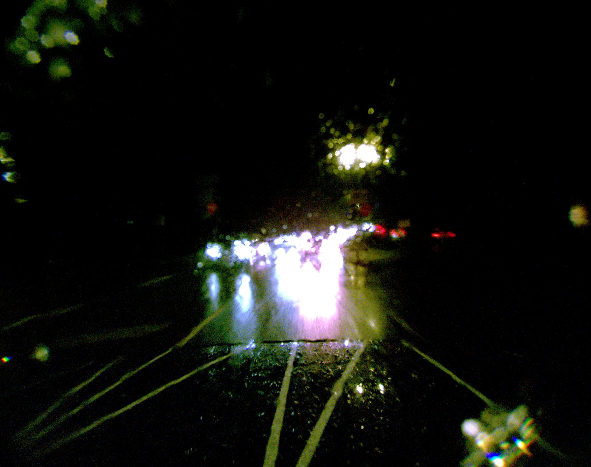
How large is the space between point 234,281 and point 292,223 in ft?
169

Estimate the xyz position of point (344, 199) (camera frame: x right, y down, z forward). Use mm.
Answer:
(3053, -2322, 13201)

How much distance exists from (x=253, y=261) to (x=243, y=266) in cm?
75

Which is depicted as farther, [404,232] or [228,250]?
[404,232]

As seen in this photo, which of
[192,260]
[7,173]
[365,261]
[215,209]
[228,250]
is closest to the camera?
[228,250]

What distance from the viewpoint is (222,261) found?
909cm

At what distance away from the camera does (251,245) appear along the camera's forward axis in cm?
1037

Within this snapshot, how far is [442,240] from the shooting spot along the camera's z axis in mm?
19162

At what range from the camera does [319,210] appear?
13.5 metres

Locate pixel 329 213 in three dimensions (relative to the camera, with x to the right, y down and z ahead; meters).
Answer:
(2.11, -1.43, 13.39)

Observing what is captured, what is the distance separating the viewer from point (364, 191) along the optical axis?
42.7 feet

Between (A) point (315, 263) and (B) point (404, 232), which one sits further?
(B) point (404, 232)

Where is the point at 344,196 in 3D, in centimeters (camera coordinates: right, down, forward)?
(304, -248, 1317)

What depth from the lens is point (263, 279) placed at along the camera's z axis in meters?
7.50

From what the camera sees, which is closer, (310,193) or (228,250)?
(228,250)

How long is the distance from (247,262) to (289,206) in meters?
49.0

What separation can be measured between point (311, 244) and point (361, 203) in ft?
13.5

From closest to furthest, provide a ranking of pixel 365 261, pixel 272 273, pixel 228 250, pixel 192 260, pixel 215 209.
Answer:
1. pixel 272 273
2. pixel 228 250
3. pixel 365 261
4. pixel 192 260
5. pixel 215 209

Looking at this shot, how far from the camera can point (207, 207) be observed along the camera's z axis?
1406 cm

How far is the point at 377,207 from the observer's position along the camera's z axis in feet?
41.7

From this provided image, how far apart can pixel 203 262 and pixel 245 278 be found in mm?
5012

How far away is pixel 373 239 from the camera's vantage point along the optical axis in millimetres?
9565

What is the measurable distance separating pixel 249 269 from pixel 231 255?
1.02 metres
